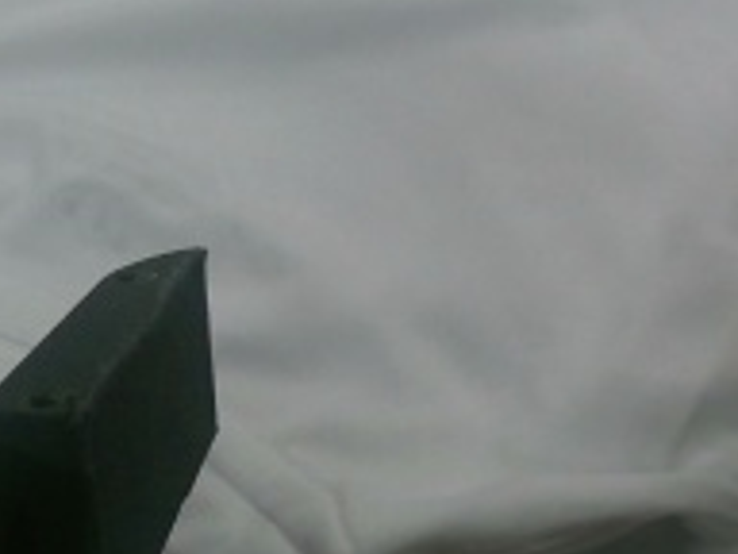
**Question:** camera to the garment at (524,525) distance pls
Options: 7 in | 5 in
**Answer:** 5 in

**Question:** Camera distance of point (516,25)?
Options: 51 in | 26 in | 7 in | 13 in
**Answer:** 7 in

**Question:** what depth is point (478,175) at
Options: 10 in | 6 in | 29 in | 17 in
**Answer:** 6 in

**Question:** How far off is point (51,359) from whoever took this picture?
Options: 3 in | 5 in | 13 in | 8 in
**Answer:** 3 in

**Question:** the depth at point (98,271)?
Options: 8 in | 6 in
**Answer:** 6 in

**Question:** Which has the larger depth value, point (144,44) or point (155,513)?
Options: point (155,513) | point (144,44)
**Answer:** point (144,44)

